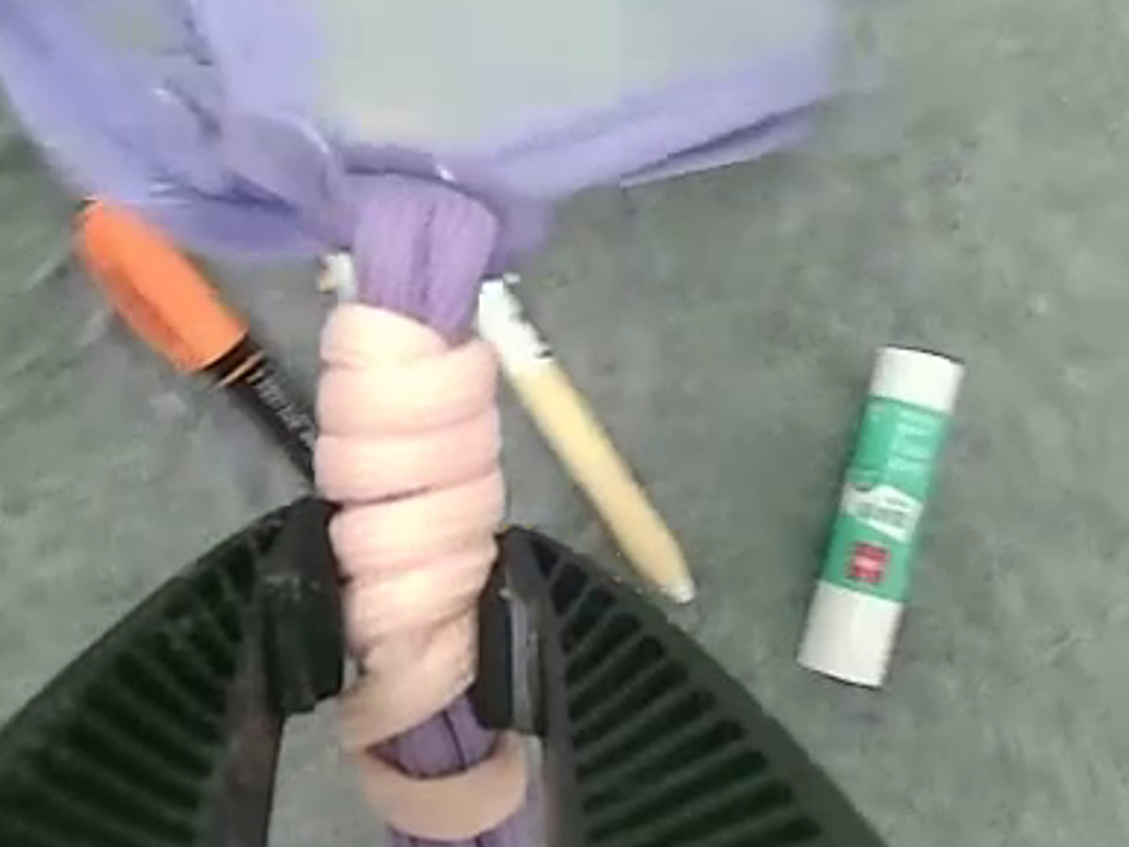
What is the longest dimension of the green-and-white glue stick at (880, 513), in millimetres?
83

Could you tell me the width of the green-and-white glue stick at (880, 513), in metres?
0.019

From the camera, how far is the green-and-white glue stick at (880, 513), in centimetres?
32.2

